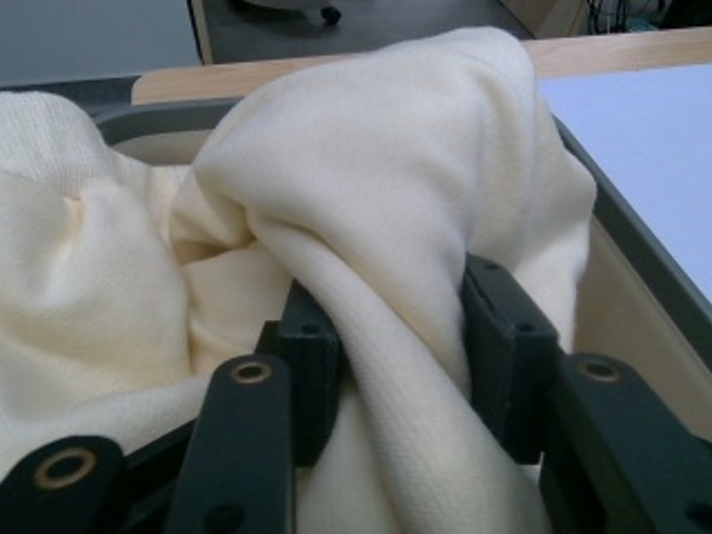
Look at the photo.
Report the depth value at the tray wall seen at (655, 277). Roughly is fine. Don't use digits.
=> Sixteen centimetres.
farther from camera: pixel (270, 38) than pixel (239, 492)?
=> Yes.
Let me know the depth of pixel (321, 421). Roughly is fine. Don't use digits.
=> Eight centimetres.
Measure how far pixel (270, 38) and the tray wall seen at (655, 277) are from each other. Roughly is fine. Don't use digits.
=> One hundred sixty-seven centimetres.
